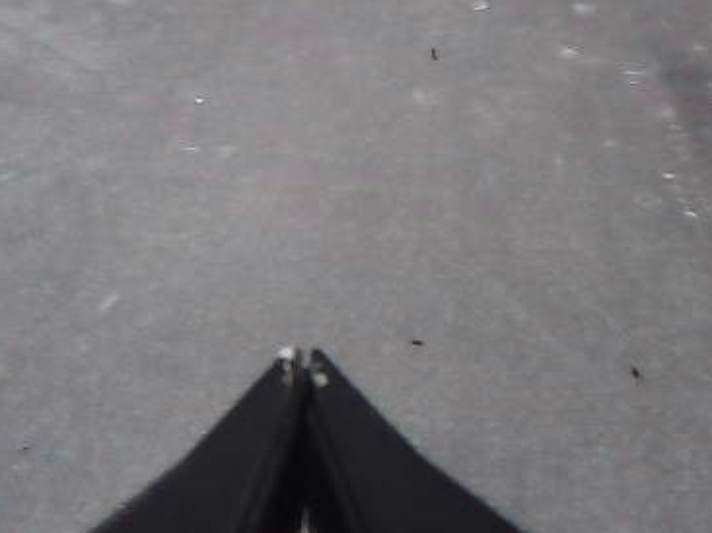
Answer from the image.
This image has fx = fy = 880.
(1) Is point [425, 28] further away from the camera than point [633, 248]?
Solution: yes
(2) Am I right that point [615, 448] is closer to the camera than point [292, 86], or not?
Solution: yes
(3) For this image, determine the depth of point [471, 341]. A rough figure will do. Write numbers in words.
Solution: thirty-two centimetres
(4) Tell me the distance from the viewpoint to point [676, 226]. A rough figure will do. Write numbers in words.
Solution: thirty-eight centimetres
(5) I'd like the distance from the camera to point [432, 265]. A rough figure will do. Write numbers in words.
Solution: thirty-five centimetres
